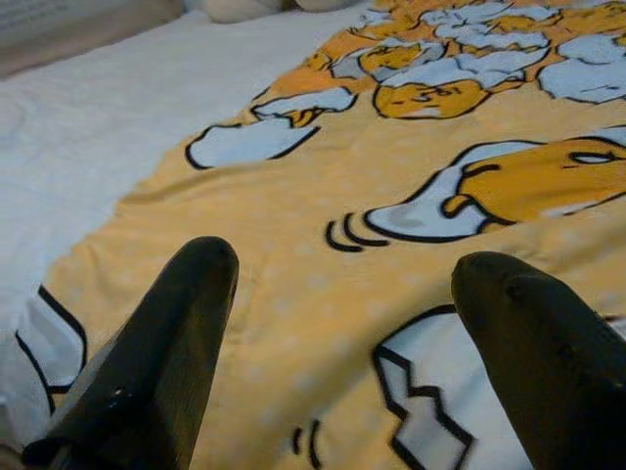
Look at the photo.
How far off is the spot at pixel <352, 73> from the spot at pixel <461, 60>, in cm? 15.2
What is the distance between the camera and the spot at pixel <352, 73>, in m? 0.577
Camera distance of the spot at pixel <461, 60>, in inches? 21.8
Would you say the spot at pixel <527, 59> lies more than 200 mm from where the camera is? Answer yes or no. yes
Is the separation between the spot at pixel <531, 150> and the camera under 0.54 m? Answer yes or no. yes
